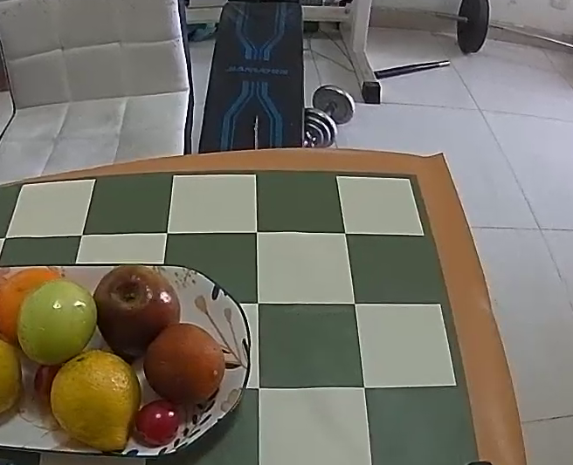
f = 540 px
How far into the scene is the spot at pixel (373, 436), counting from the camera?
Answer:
Approximately 37.5cm.
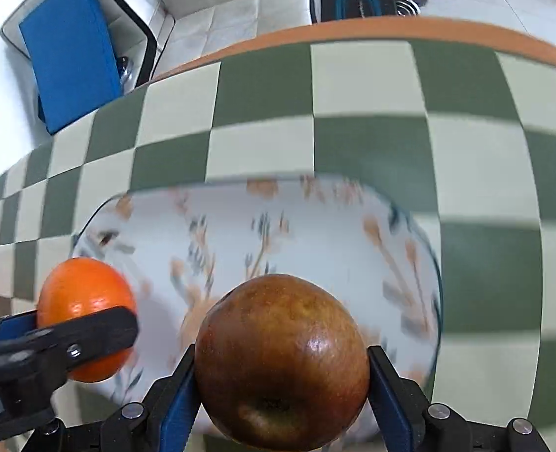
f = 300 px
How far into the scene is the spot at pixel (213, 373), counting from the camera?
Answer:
Approximately 8.9cm.
